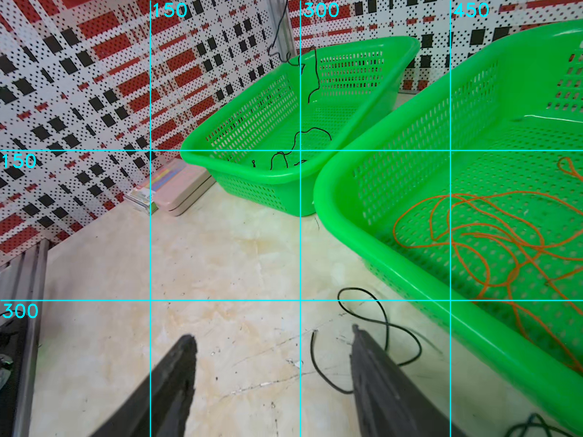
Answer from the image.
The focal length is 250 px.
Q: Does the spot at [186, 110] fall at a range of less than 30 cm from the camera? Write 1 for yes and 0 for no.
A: 0
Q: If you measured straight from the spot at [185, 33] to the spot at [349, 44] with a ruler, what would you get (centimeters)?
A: 35.9
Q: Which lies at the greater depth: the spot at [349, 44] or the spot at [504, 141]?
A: spot at [349, 44]
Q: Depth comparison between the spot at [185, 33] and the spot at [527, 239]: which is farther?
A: spot at [185, 33]
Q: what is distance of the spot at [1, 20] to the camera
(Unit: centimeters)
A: 34.6
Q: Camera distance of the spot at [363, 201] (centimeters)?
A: 26.7
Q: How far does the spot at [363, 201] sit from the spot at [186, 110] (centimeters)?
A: 52.1
